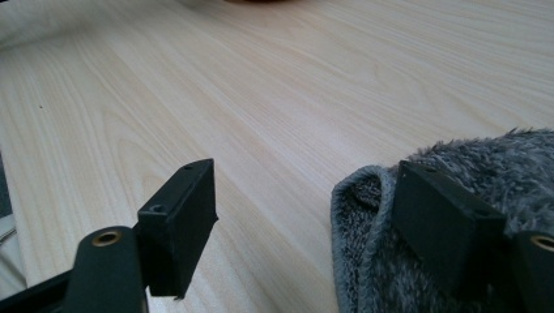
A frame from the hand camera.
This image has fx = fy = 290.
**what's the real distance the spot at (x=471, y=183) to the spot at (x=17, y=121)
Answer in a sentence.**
It's about 28.7 centimeters.

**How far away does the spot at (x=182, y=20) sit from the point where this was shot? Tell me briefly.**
30.5 centimeters, roughly.

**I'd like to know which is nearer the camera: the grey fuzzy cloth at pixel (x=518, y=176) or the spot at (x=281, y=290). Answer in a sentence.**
That's the grey fuzzy cloth at pixel (x=518, y=176).

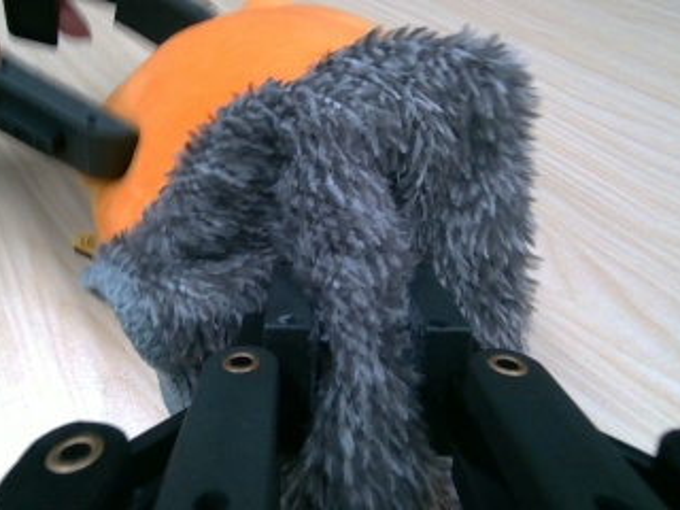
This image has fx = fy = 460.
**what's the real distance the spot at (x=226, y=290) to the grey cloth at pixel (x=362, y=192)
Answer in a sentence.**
It's about 3.3 centimeters.

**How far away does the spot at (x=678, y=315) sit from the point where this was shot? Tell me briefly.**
19.4 centimeters, roughly.

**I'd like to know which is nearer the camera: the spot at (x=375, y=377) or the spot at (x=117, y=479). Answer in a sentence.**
That's the spot at (x=117, y=479).

